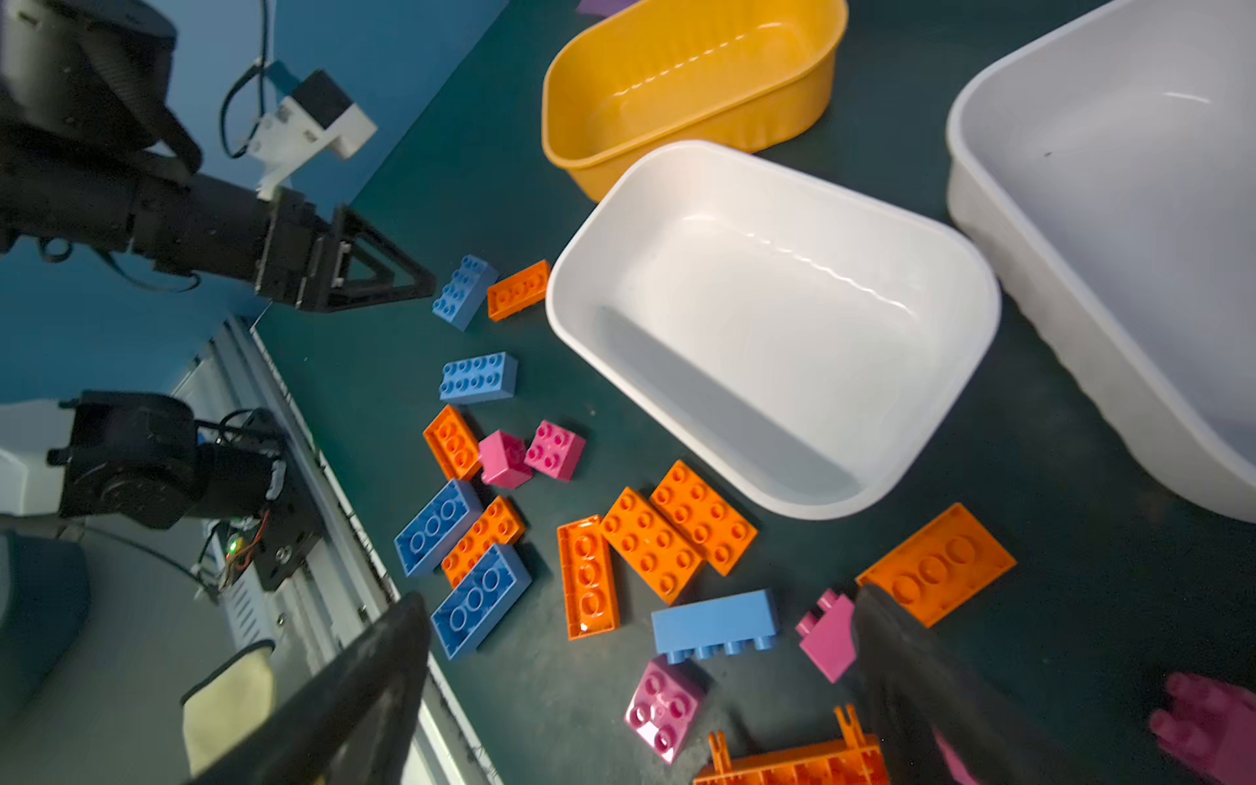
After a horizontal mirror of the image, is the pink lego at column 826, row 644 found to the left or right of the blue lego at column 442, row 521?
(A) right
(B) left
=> B
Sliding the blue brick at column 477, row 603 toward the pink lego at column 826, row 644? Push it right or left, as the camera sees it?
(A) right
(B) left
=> A
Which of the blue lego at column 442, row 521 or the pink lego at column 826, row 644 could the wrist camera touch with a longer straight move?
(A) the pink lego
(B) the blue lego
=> B
